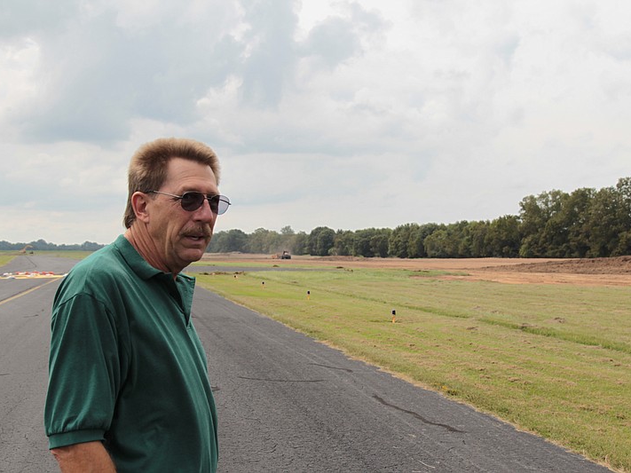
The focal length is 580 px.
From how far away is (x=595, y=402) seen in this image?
346 inches

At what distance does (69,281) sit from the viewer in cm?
196

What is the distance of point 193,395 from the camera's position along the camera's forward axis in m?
2.13

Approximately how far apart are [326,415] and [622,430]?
376 centimetres

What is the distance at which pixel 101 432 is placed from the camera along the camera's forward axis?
1.89m

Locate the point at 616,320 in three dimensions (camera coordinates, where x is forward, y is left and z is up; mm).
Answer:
(20363, -10631, -2981)

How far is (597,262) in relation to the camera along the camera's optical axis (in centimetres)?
6784

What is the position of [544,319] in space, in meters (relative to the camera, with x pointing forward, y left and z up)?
(20.68, -8.20, -2.96)

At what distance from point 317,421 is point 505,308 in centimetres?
1923

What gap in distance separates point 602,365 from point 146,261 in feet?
40.8

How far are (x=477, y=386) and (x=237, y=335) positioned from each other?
6682 mm

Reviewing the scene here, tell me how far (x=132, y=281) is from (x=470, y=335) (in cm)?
1504

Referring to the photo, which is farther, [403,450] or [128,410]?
[403,450]

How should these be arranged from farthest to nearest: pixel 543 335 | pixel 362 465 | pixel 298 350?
1. pixel 543 335
2. pixel 298 350
3. pixel 362 465

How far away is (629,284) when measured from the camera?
4245 cm

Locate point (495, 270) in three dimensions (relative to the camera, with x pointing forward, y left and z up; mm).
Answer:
(73673, -22963, -4304)

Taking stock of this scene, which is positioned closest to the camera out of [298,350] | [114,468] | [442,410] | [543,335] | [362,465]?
[114,468]

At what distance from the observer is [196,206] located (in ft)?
7.80

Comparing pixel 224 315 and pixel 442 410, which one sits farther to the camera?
pixel 224 315

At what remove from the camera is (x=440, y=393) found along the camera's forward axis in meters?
8.77

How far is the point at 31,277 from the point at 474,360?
37.7 meters

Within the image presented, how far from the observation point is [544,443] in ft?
21.1

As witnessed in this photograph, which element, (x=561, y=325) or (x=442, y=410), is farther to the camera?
(x=561, y=325)
